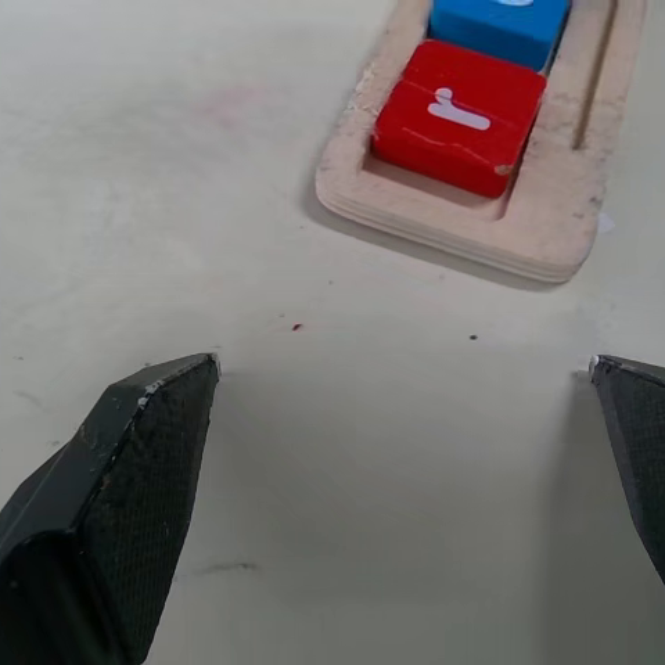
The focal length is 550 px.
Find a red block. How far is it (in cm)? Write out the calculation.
Location: (456, 121)
Edge pixels: (393, 92), (526, 139)
Apparent size = sqrt((526 - 393)^2 + (139 - 92)^2) = 141 px
Physical size ≈ 3.1 cm
Depth = focal length * physical size / apparent size = 550 * 3.1 / 141 = 12.1 cm
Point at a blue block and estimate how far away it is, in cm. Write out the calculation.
Location: (514, 31)
Edge pixels: (431, 36), (559, 36)
Apparent size = 559 - 431 = 128 px
Physical size ≈ 3.1 cm
Depth = focal length * physical size / apparent size = 550 * 3.1 / 128 = 13.3 cm
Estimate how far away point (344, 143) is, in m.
0.122
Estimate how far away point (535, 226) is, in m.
0.116
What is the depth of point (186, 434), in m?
0.086
